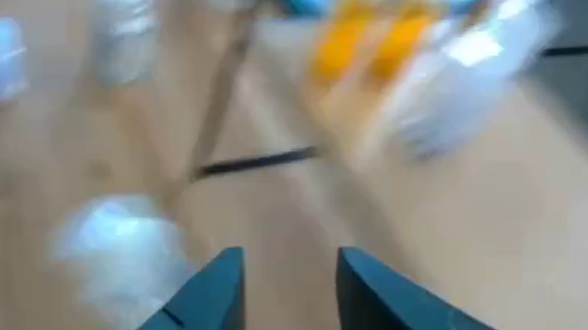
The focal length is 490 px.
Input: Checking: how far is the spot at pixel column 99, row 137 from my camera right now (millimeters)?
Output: 390 mm.
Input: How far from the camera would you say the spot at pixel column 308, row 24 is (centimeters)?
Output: 59.9 cm.
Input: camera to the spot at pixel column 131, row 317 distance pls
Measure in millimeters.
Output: 302 mm.
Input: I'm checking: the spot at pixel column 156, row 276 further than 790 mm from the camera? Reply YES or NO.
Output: NO.
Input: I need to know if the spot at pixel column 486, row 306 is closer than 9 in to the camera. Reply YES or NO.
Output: NO.
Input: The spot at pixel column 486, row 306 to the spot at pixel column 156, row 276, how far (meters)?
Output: 0.266 m.
